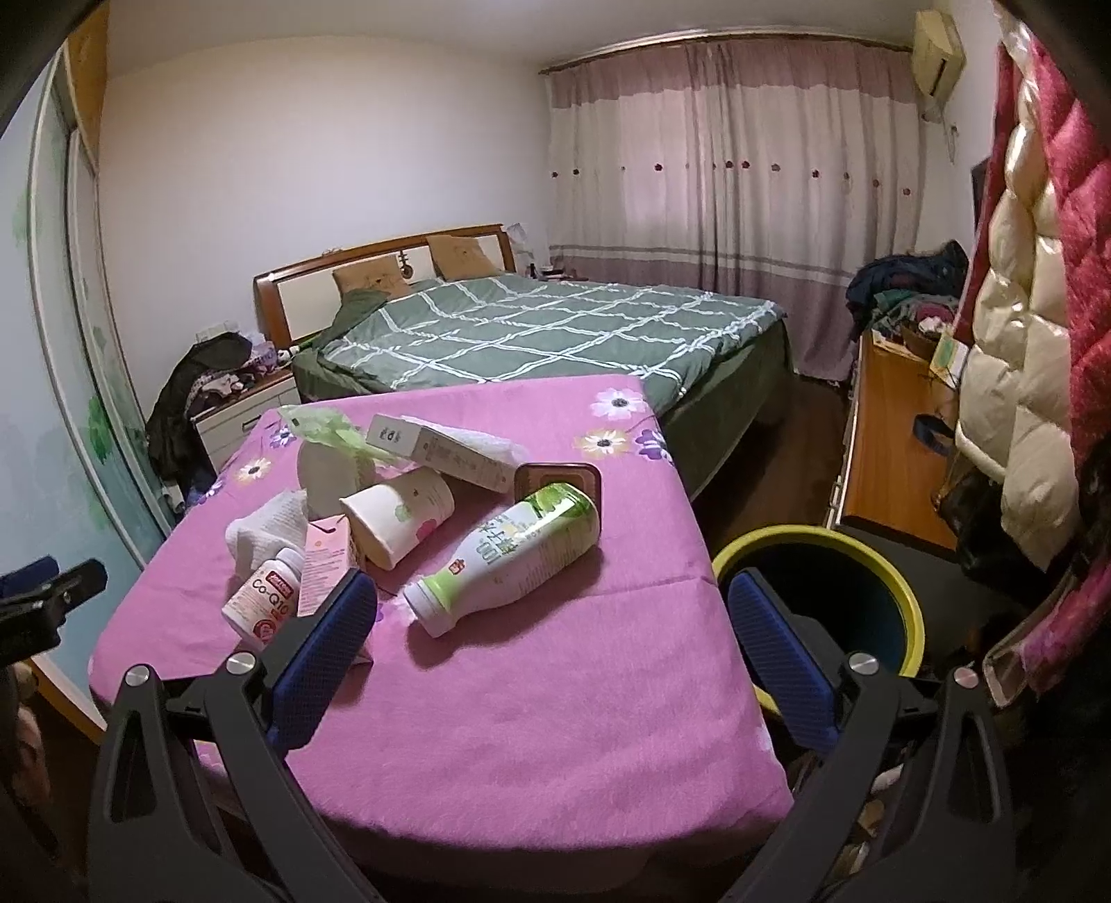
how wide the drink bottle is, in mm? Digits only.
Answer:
59
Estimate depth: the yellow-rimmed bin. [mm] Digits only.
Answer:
393
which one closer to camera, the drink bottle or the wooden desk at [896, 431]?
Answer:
drink bottle
